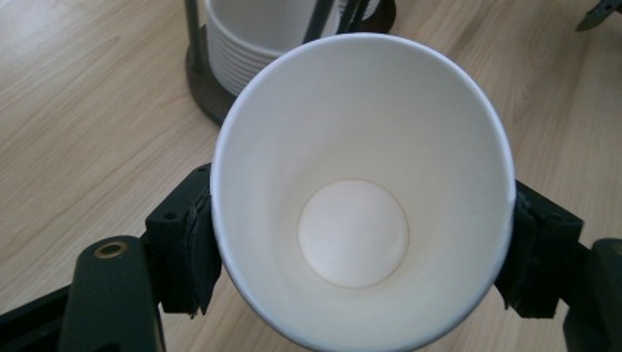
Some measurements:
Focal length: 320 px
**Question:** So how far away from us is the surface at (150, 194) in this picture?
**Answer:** 18.3cm

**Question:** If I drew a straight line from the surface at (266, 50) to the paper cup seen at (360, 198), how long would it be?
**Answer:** 9.5cm

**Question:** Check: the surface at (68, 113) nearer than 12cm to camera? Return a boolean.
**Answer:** false

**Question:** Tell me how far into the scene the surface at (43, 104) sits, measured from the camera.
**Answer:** 18.9cm

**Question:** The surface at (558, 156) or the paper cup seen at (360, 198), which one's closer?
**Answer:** the paper cup seen at (360, 198)

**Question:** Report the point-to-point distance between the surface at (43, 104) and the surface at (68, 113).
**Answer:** 1.5cm

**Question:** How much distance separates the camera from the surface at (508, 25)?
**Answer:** 31.9cm

